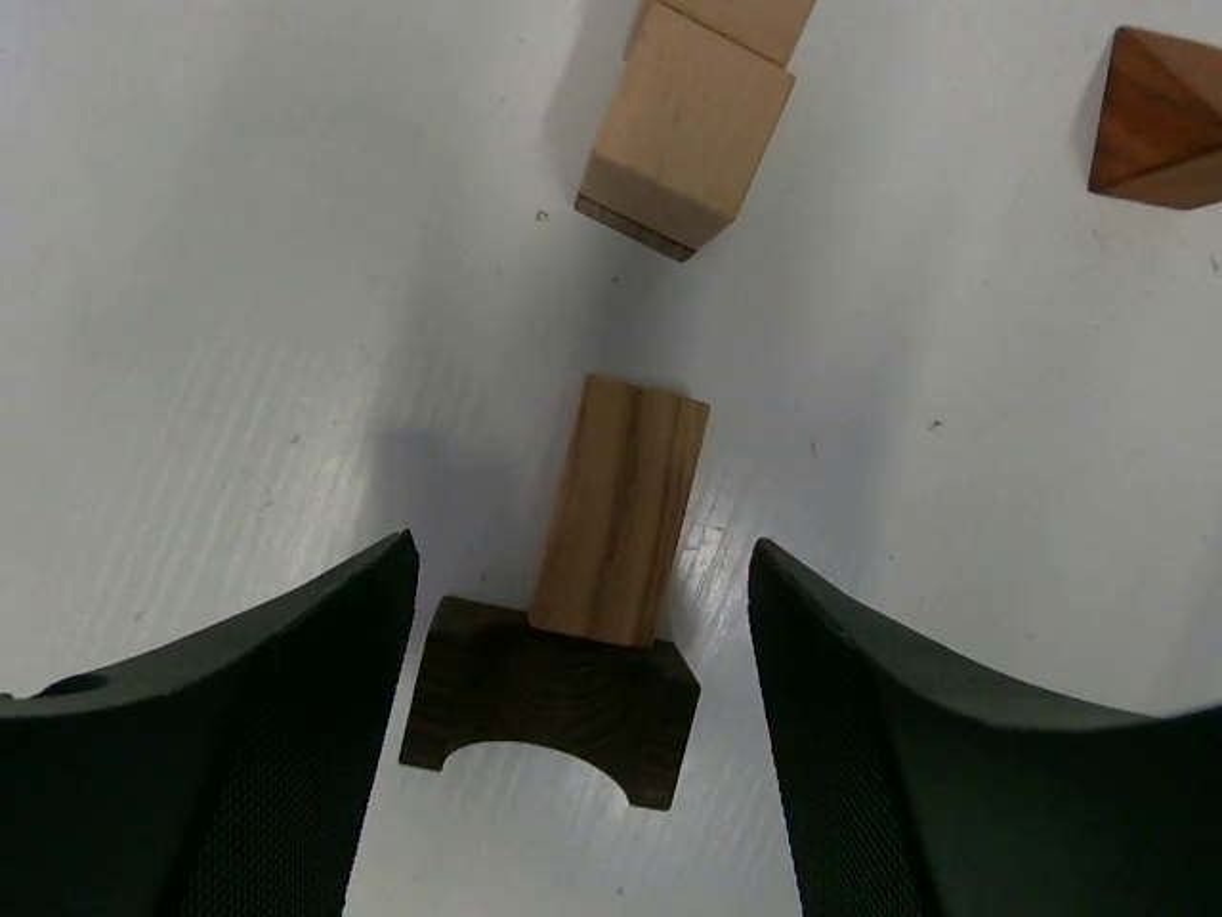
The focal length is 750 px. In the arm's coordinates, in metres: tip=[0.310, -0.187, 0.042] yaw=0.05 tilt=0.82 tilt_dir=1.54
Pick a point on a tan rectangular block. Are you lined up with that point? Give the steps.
Tan rectangular block: pixel (621, 507)
Going straight down, the gripper lands at: (574, 535)
Gap right in the image ≈ 0.011 m
Gap up in the image ≈ 0.006 m
Image right, in the arm's axes = (cos(yaw), sin(yaw)) = (cos(0.05), sin(0.05)) = (0.999, 0.050)
Image up, in the arm's axes = (-sin(yaw), cos(yaw)) = (-0.050, 0.999)
Move = gap right × image right + gap up × image up = 0.011 × (0.999, 0.050) + 0.006 × (-0.050, 0.999) = (0.011, 0.007) m
New position = tip + move = (0.310, -0.187) + (0.011, 0.007) = (0.321, -0.180) m
Length of the move = √(0.011² + 0.007²) = 0.013 m
Lined up (within 0.02 m)? 0.013 < 0.02, so yes
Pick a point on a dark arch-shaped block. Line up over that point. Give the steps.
Dark arch-shaped block: pixel (550, 698)
Going straight down, the gripper lands at: (574, 535)
Gap right in the image ≈ -0.005 m
Gap up in the image ≈ -0.037 m
Image right, in the arm's axes = (cos(yaw), sin(yaw)) = (cos(0.05), sin(0.05)) = (0.999, 0.050)
Image up, in the arm's axes = (-sin(yaw), cos(yaw)) = (-0.050, 0.999)
Move = gap right × image right + gap up × image up = -0.005 × (0.999, 0.050) + (-0.037) × (-0.050, 0.999) = (-0.003, -0.037) m
New position = tip + move = (0.310, -0.187) + (-0.003, -0.037) = (0.307, -0.224) m
Length of the move = √((-0.003)² + (-0.037)²) = 0.037 m
Lined up before moving (within 0.02 m)? 0.037 ≥ 0.02, so no
